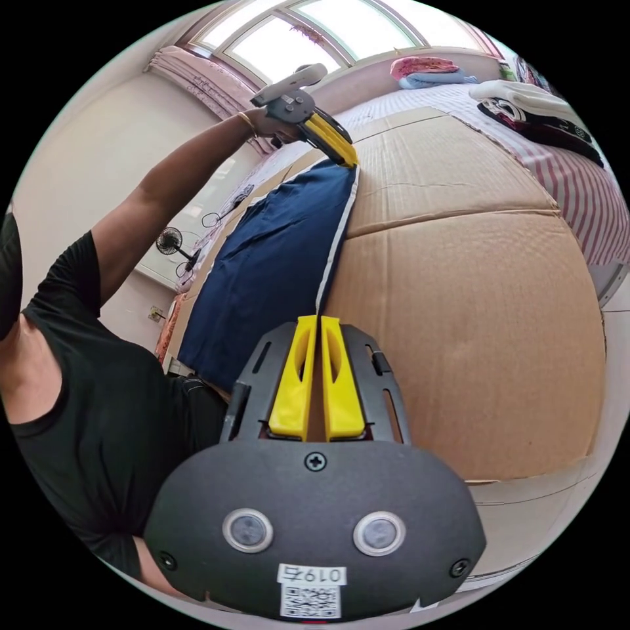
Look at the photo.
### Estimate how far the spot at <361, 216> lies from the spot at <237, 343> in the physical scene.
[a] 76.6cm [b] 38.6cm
[b]

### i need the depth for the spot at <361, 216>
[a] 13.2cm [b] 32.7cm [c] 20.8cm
[b]

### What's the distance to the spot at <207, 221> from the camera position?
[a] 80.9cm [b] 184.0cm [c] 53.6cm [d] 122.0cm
[b]

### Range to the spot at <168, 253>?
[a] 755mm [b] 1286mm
[b]

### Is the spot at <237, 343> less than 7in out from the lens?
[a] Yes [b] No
[b]

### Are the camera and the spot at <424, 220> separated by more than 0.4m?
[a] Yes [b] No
[b]

